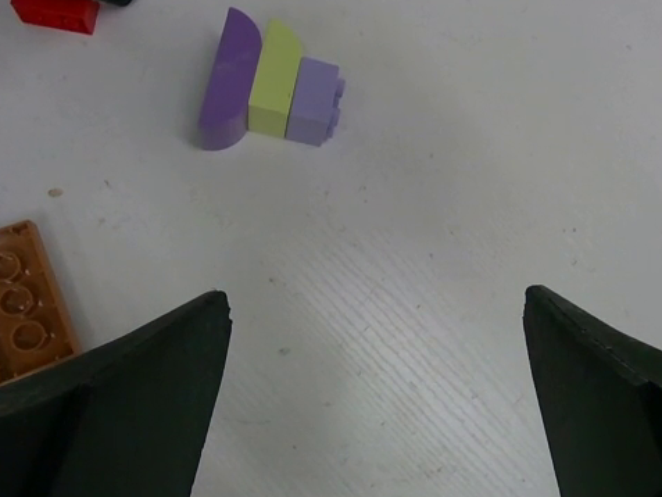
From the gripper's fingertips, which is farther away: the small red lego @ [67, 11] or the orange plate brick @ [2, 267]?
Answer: small red lego
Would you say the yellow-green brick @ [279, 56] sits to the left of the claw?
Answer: yes
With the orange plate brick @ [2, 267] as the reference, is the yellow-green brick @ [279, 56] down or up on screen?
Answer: up
